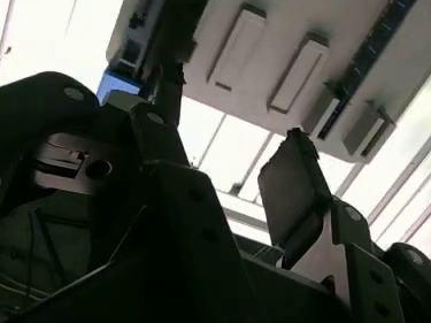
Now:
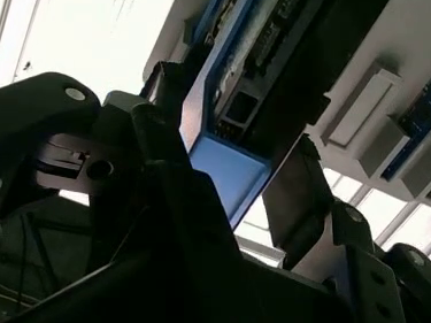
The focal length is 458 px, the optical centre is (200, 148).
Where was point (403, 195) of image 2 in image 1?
[342, 155]
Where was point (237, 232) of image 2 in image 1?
hidden
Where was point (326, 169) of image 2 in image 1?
[276, 135]
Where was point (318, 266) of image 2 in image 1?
on the gripper
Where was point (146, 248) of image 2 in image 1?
on the gripper
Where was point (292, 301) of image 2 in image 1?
on the gripper
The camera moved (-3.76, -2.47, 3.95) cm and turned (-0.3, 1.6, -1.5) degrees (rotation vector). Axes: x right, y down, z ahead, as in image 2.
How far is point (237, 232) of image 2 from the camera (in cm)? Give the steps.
Same point in image 1: hidden, so can't triangulate
Estimated depth ≈ 33.8 cm
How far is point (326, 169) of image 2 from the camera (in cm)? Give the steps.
Same point in image 1: (276, 135)
Lens distortion: small
Without the rotation = (276, 135) rotated by (0.3, -1.6, 1.5) degrees = (263, 134)
Disparity in x = 263 - 326 = -63 px
Pixels from centre = 263 - 200 = 63 px
Depth = (focal length * move right - pixels from centre * move ahead) / disparity = (458 * (-3.76) - 63 * 3.95) / (-63) = (-1722.08 - 248.85) / (-63) = -1970.93 / (-63) = 31.3 cm
